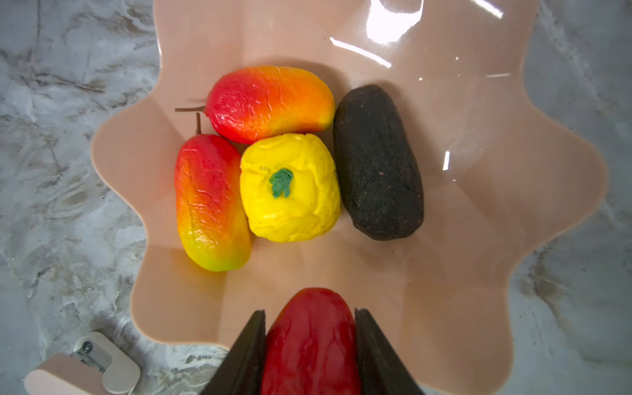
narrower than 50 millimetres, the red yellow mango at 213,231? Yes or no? yes
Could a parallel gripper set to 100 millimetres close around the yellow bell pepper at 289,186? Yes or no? yes
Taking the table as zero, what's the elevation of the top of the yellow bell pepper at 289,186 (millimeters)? 65 millimetres
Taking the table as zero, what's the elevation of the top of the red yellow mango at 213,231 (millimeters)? 64 millimetres
